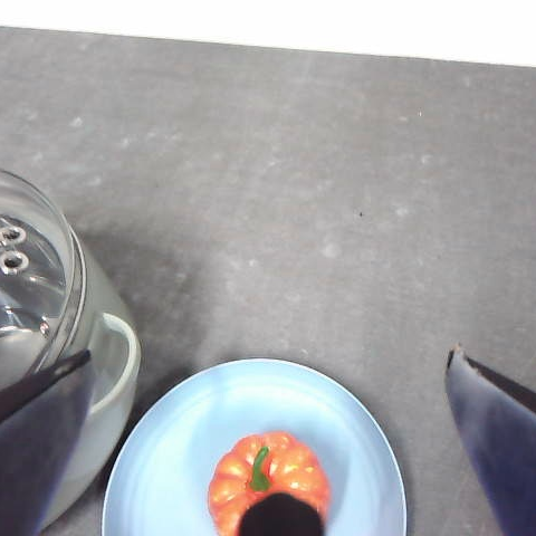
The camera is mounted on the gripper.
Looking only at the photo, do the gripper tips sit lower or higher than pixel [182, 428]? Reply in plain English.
The gripper tips are higher in the photo.

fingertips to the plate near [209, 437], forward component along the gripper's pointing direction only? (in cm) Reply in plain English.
Only counting the approach direction, the plate near [209, 437] is forward of the fingertip plane by 19.3 centimetres.

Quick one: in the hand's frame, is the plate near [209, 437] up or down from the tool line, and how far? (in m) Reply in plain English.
The gripper's vertical error to the plate near [209, 437], expressed in its own frame, is 0.186 metres down.

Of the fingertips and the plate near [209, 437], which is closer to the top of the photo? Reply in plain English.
The fingertips are closer to the top edge than the plate near [209, 437].

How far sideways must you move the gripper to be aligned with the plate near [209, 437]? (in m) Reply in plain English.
The side offset from the fingertips to the plate near [209, 437] works out to 0.047 metres to the left.

